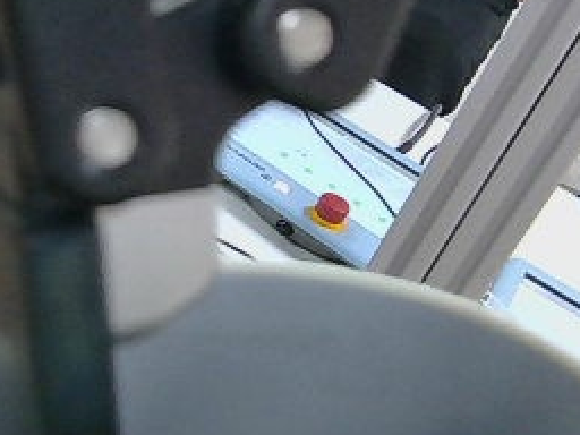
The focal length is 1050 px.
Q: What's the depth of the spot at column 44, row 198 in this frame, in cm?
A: About 9.2 cm.
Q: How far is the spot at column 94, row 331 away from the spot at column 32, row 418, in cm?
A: 1.0 cm
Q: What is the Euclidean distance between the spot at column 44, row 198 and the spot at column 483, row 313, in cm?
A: They're about 7.8 cm apart.
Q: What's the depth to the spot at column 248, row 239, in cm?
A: 92.2 cm.
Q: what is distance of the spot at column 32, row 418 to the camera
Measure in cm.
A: 9.7 cm.
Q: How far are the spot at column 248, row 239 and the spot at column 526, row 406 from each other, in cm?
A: It's about 78.0 cm.
